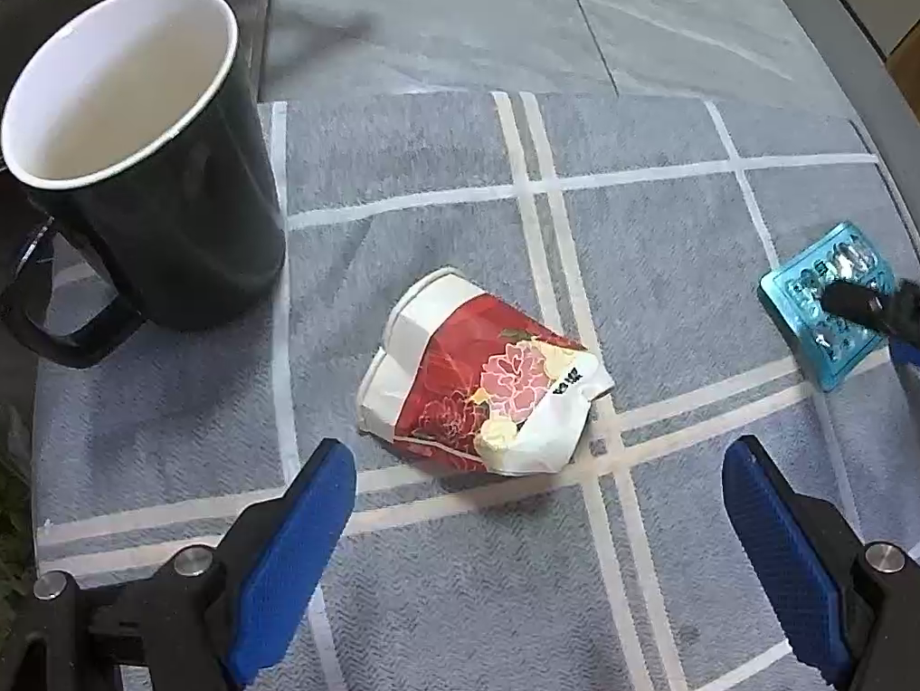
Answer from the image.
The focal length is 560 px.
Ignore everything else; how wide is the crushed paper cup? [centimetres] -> 7.9
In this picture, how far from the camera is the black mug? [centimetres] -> 14.7
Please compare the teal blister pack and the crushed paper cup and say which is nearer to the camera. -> crushed paper cup
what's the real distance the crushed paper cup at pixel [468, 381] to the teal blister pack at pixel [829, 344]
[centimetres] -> 19.4
